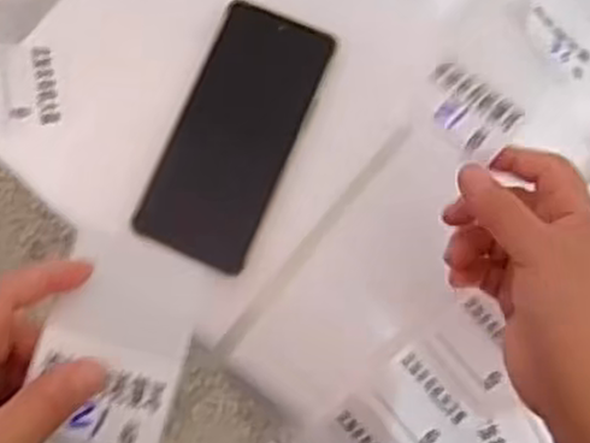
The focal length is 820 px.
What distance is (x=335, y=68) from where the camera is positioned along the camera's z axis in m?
0.516

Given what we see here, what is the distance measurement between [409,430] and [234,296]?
12.8cm

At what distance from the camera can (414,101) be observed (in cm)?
50.8

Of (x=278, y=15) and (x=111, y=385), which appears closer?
(x=111, y=385)

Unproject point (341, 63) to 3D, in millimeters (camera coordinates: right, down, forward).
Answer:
(29, -101, 515)

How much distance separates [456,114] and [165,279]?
0.197 meters

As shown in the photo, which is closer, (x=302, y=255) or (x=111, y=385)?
(x=111, y=385)

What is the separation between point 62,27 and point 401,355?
0.980 ft

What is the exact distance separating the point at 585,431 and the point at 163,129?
0.973 ft

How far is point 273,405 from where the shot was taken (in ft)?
1.652

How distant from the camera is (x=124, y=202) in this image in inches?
19.94

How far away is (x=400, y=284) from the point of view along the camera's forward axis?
0.507 metres

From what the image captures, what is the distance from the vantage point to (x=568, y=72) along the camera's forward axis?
20.13 inches

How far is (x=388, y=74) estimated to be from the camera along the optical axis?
0.512 metres

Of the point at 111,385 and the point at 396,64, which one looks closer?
the point at 111,385

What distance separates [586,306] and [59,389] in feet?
0.745

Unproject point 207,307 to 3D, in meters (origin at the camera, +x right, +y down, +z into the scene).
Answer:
(-0.053, 0.051, 0.500)

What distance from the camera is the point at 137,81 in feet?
1.712

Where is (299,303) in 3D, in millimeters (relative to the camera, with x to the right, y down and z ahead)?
(2, 50, 510)

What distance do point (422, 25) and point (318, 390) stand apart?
234mm

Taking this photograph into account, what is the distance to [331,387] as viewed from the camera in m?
0.503
